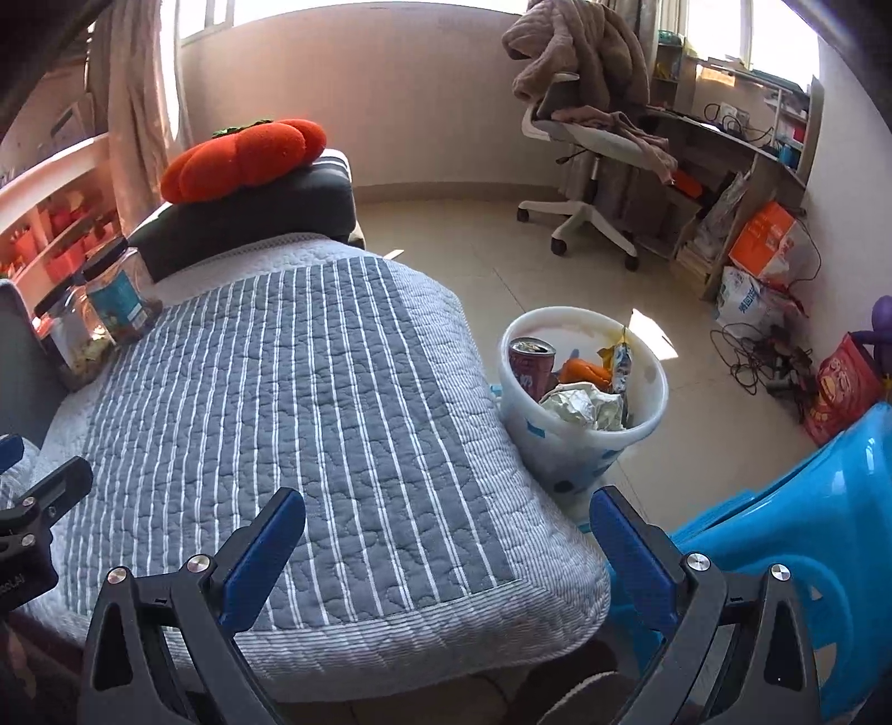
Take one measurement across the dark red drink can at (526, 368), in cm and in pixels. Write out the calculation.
Real size ≈ 3.9 cm
Edges: (511, 368), (551, 370)
Apparent size = √((551 − 511)² + (370 − 368)²) = 40 px
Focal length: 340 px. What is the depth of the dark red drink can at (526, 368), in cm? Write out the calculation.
Depth = focal length × real size / apparent size = 340 × 3.9 / 40 = 33.1 cm
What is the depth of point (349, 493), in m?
0.27
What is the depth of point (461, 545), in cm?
24.2
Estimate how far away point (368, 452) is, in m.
0.29
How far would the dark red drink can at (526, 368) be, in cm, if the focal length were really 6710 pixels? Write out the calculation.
Depth = focal length × real size / apparent size = 6710 × 3.9 / 40 = 654.2 cm
